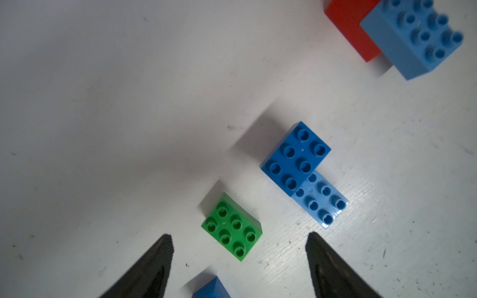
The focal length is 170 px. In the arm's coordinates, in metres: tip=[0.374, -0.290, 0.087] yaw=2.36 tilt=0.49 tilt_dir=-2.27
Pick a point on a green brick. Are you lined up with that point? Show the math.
Green brick: at (231, 226)
Where the gripper would land: (240, 200)
Error right in the image: about -0.008 m
Error up in the image: about -0.016 m
Image right, in the arm's axes = (cos(yaw), sin(yaw)) = (cos(2.36), sin(2.36)) = (-0.710, 0.704)
Image up, in the arm's axes = (-sin(yaw), cos(yaw)) = (-0.704, -0.710)
Move = error right * image right + error up * image up = -0.008 * (-0.710, 0.704) + (-0.016) * (-0.704, -0.710) = (0.017, 0.006) m
New position = tip + move = (0.374, -0.290) + (0.017, 0.006) = (0.391, -0.284) m
Distance to move = sqrt(0.017^2 + 0.006^2) = 0.018 m
Lined up (within 0.02 m)? 0.018 < 0.02, so yes
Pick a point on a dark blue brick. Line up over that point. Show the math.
Dark blue brick: at (296, 157)
Where the gripper would land: (240, 200)
Error right in the image: about 0.045 m
Error up in the image: about 0.043 m
Image right, in the arm's axes = (cos(yaw), sin(yaw)) = (cos(2.36), sin(2.36)) = (-0.710, 0.704)
Image up, in the arm's axes = (-sin(yaw), cos(yaw)) = (-0.704, -0.710)
Move = error right * image right + error up * image up = 0.045 * (-0.710, 0.704) + 0.043 * (-0.704, -0.710) = (-0.062, 0.001) m
New position = tip + move = (0.374, -0.290) + (-0.062, 0.001) = (0.312, -0.289) m
Distance to move = sqrt((-0.062)^2 + 0.001^2) = 0.062 m
Lined up before the move (within 0.02 m)? 0.062 >= 0.02, so no
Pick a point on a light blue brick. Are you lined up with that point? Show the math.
Light blue brick: at (322, 201)
Where the gripper would land: (240, 200)
Error right in the image: about 0.074 m
Error up in the image: about 0.005 m
Image right, in the arm's axes = (cos(yaw), sin(yaw)) = (cos(2.36), sin(2.36)) = (-0.710, 0.704)
Image up, in the arm's axes = (-sin(yaw), cos(yaw)) = (-0.704, -0.710)
Move = error right * image right + error up * image up = 0.074 * (-0.710, 0.704) + 0.005 * (-0.704, -0.710) = (-0.056, 0.049) m
New position = tip + move = (0.374, -0.290) + (-0.056, 0.049) = (0.318, -0.241) m
Distance to move = sqrt((-0.056)^2 + 0.049^2) = 0.074 m
Lined up (within 0.02 m)? 0.074 >= 0.02, so no
